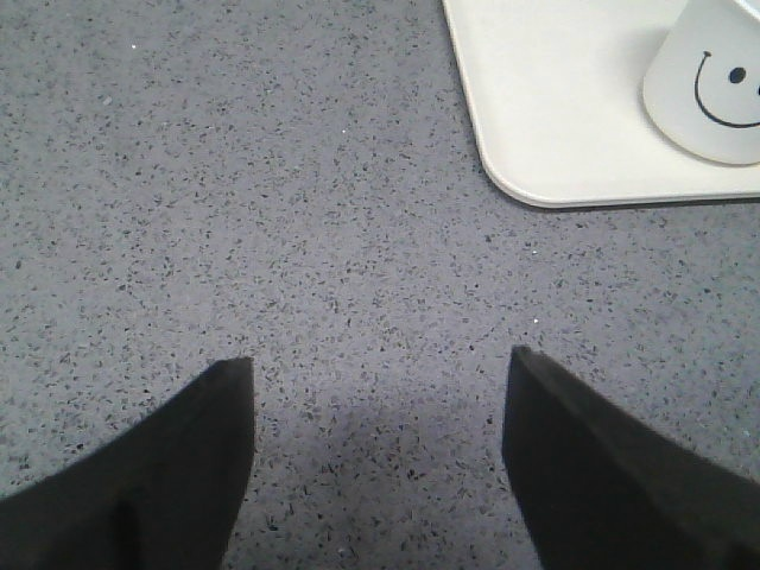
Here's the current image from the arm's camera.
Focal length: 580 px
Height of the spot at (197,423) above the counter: 151 millimeters.
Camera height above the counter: 244 millimeters.
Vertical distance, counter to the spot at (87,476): 164 millimeters.
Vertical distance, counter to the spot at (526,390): 141 millimeters.
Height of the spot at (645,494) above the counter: 171 millimeters.
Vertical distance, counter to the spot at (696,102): 34 millimeters.
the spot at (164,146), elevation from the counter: 0 millimeters.
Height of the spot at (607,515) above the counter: 161 millimeters.
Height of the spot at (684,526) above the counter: 177 millimeters.
